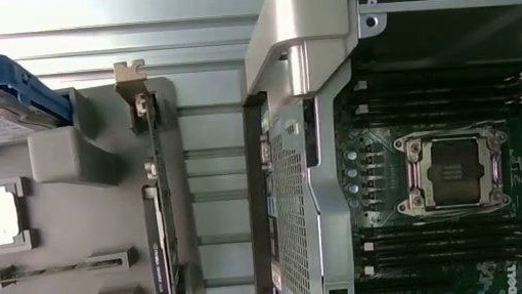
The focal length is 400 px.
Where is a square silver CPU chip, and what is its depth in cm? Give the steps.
Position in the image: (453, 165)
Edges: (406, 175), (500, 170)
Span in pixels = sqrt((500 - 406)^2 + (175 - 170)^2) = 94 px
Actual span ≈ 8.3 cm
Depth = focal length * actual span / span in pixels = 400 * 8.3 / 94 = 35.3 cm
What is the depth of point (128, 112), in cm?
32.6
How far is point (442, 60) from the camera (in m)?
0.33
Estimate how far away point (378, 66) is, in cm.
33.5
